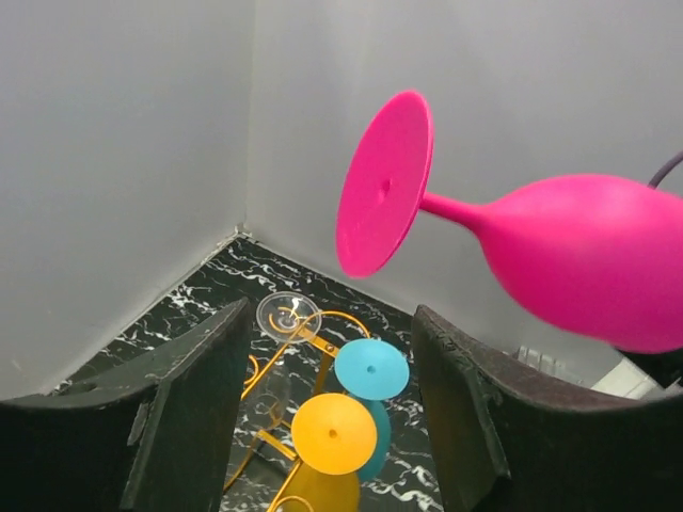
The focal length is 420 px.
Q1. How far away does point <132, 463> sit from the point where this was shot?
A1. 0.065 m

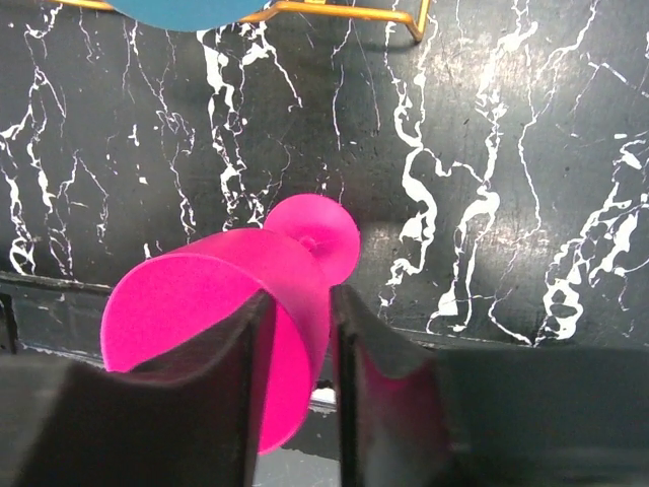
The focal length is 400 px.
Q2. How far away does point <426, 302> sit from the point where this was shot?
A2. 0.291 m

